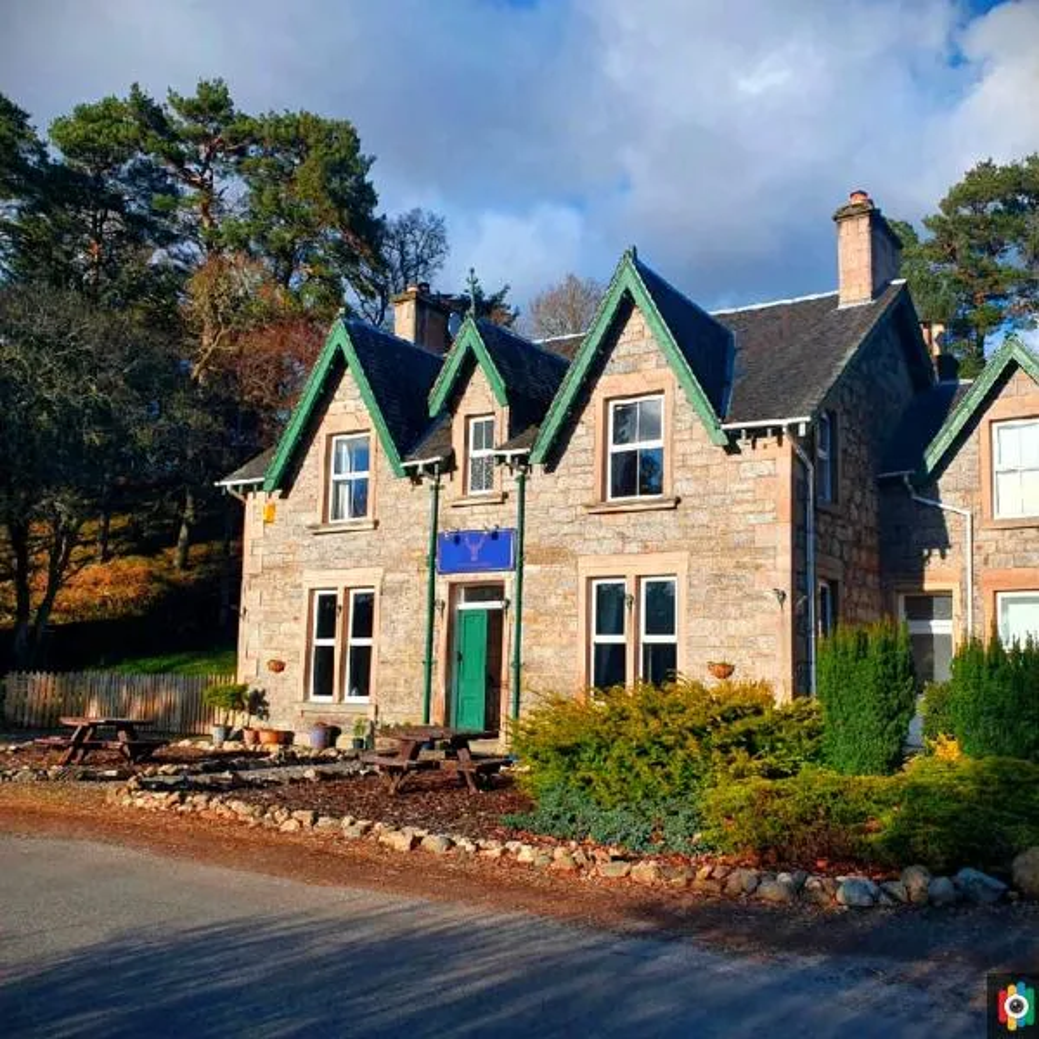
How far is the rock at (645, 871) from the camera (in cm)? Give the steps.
Endpoints: (629, 874), (660, 874)
Physical size ~ 26.0 cm
Size in pixels = 660 - 629 = 31 px
Focal length ~ 1150 px
Depth = focal length * physical size / size in pixels = 1150 * 26.0 / 31 = 964.5 cm
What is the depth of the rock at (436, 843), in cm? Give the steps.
Endpoints: (421, 844), (451, 844)
Physical size ~ 29.5 cm
Size in pixels = 451 - 421 = 30 px
Depth = focal length * physical size / size in pixels = 1150 * 29.5 / 30 = 1130.8 cm
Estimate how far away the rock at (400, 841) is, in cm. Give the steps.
Endpoints: (378, 842), (416, 837)
Physical size ~ 37.5 cm
Size in pixels = sqrt((416 - 378)**2 + (842 - 837)**2) = 38 px
Depth = focal length * physical size / size in pixels = 1150 * 37.5 / 38 = 1134.9 cm
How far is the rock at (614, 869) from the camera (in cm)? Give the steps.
Endpoints: (597, 870), (631, 869)
Physical size ~ 28.4 cm
Size in pixels = sqrt((631 - 597)**2 + (870 - 869)**2) = 34 px
Depth = focal length * physical size / size in pixels = 1150 * 28.4 / 34 = 960.6 cm
